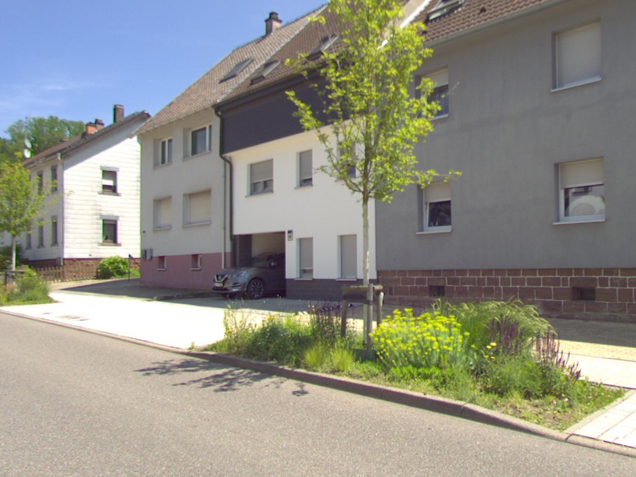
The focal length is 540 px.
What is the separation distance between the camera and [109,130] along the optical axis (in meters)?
35.3

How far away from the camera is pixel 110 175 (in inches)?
1397

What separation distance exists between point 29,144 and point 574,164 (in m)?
43.0

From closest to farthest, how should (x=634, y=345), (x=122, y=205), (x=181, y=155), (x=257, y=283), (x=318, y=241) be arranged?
1. (x=634, y=345)
2. (x=318, y=241)
3. (x=257, y=283)
4. (x=181, y=155)
5. (x=122, y=205)

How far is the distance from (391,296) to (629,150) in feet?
22.9

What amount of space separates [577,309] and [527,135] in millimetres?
3888

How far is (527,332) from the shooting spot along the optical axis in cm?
609

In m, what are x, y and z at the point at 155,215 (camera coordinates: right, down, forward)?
(-7.21, -1.00, 25.28)

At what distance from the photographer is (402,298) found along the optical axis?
14.4 m

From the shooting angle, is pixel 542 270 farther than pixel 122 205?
No

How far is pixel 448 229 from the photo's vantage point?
1360 centimetres

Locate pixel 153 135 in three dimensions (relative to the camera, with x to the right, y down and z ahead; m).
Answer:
(-7.25, -4.50, 25.35)

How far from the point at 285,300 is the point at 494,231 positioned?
786 centimetres

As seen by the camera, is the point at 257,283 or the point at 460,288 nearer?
the point at 460,288

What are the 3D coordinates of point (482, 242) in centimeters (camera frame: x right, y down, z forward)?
(392, 8, 1255)

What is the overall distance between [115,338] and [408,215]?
7537mm

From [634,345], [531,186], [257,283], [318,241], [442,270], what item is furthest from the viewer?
[257,283]

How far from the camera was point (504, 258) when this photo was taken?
12081mm

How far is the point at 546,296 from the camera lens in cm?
1142

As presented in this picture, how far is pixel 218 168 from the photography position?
2132 centimetres

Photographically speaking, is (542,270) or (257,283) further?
(257,283)

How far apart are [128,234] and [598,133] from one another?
30829 millimetres

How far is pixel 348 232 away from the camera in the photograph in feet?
52.1
